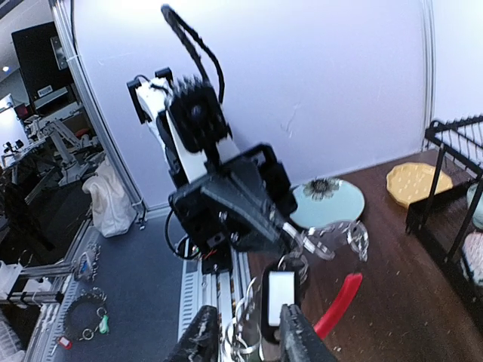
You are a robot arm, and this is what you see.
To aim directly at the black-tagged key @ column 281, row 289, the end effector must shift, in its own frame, down.
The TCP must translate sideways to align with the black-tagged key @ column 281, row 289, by 2 cm right.
